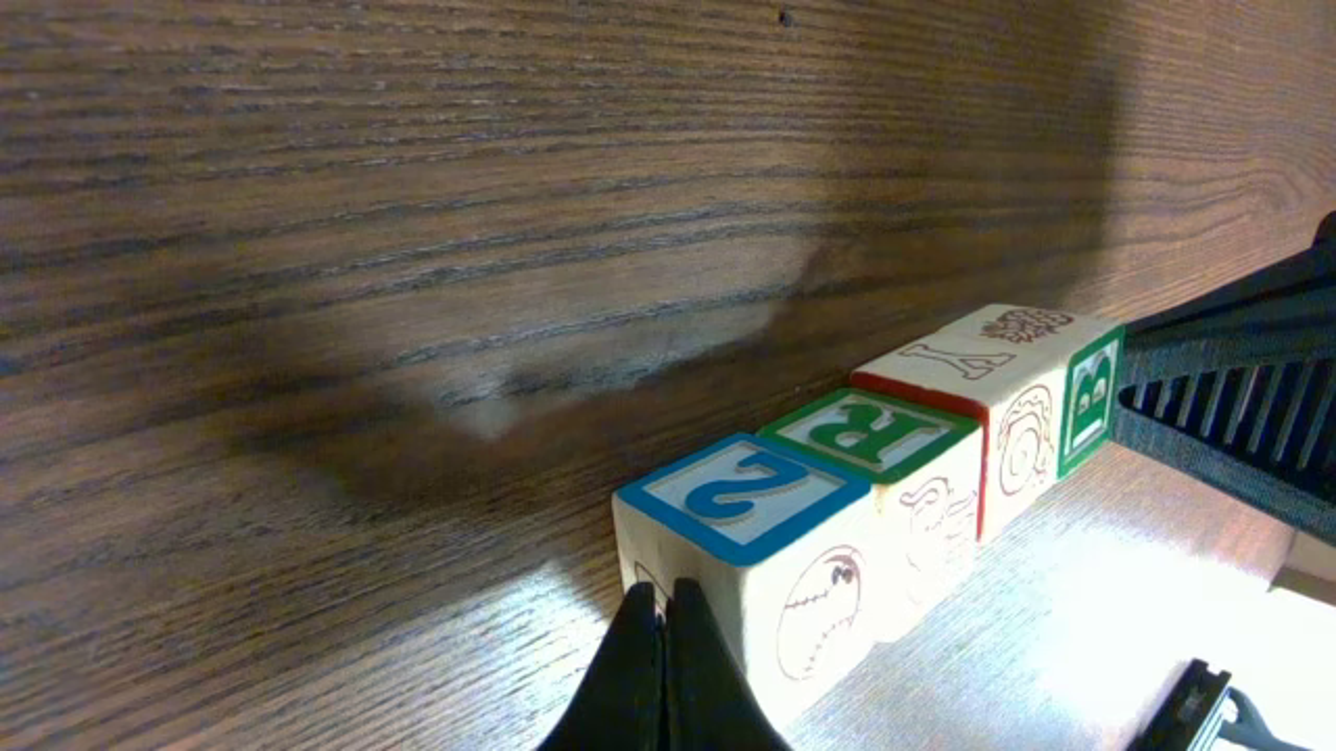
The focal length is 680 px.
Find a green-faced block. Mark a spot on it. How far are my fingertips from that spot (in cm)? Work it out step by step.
Where the fingertips would meet: pixel (663, 617), depth ~ 9.5 cm
Green-faced block: pixel (1092, 368), depth ~ 14.8 cm
Forward = object depth - fingertip depth = 14.8 - 9.5 = 5.3 cm
Right of the fingertips ~ 9.4 cm
Down from the fingertips ~ -3.6 cm
Distance = sqrt(forward**2 + right**2 + down**2) = sqrt(5.3**2 + 9.4**2 + (-3.6)**2) = 11.4 cm
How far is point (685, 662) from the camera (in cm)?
7.1
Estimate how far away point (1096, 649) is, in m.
0.30
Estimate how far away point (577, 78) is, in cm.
8.9
